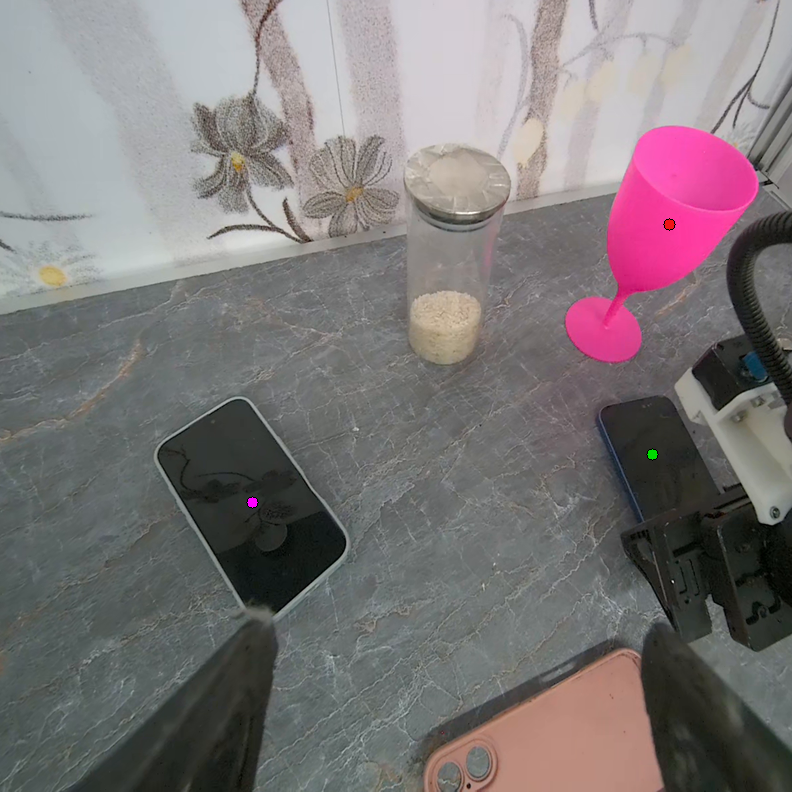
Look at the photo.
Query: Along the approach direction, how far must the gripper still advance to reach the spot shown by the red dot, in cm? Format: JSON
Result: {"answer_cm": 23.9}
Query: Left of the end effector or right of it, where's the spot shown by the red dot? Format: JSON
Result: {"answer": "right"}
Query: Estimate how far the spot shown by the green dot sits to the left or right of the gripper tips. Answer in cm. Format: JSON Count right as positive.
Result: {"right_cm": 16.0}
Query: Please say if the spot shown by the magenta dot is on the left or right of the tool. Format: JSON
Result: {"answer": "left"}
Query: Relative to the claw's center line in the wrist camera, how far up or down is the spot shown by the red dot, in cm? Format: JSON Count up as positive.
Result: {"up_cm": 4.4}
